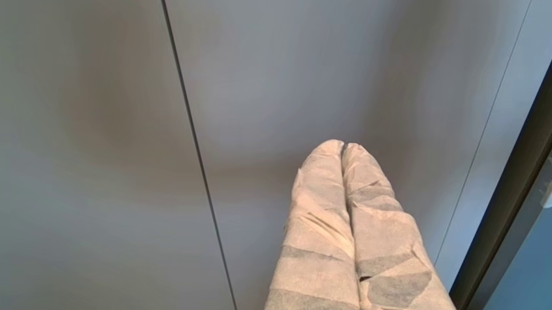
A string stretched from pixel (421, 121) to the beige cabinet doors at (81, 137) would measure 51 centimeters.
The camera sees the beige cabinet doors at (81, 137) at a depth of 62 centimeters.
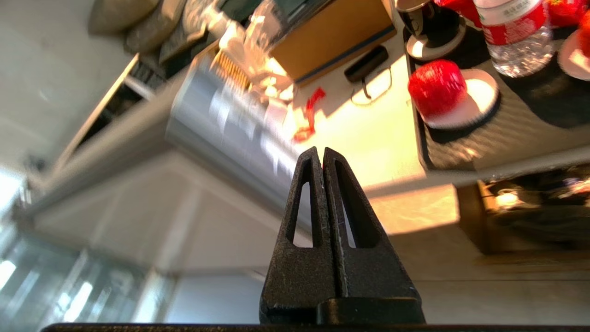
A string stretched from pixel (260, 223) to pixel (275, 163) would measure 10 centimeters.
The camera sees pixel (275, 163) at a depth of 33 centimeters.
